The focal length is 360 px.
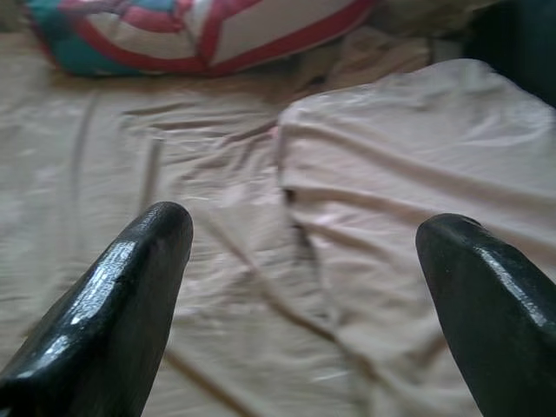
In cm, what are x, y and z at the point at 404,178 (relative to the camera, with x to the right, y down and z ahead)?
(14.5, -3.3, 40.6)

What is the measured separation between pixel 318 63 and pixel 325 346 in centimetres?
61.0

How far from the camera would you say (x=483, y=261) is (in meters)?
0.071

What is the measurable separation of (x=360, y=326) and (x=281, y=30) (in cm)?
60.9

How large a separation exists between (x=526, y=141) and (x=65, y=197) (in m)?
0.678

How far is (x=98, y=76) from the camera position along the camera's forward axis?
90.2 cm

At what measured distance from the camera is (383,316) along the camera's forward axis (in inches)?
11.73

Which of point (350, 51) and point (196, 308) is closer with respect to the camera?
point (196, 308)

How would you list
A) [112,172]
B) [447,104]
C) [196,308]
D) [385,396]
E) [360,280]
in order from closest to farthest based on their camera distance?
[385,396]
[360,280]
[196,308]
[447,104]
[112,172]

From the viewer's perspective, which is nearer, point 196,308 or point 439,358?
point 439,358

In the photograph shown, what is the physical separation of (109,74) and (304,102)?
0.594m

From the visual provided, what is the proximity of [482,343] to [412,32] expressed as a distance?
83.8 centimetres

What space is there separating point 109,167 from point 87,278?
0.640 meters

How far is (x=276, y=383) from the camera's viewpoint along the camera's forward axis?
1.147 feet

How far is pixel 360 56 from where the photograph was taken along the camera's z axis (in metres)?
0.740

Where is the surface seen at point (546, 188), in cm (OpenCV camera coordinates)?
(27.2, -1.9, 35.2)

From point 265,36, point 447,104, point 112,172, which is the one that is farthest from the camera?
point 265,36

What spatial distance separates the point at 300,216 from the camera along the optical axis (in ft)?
1.493

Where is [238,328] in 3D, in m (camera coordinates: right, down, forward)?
(-0.046, 0.136, 0.391)

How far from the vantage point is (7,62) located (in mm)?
1009

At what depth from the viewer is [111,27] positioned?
31.98 inches

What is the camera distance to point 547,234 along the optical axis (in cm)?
31.3

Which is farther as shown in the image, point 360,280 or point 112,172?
point 112,172
